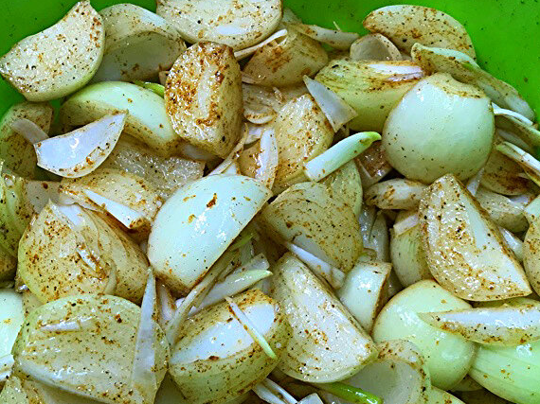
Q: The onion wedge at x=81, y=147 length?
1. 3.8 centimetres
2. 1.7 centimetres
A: 1.
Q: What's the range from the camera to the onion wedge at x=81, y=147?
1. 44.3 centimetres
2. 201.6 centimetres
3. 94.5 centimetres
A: 1.
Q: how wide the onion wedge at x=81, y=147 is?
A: 1.8 centimetres.
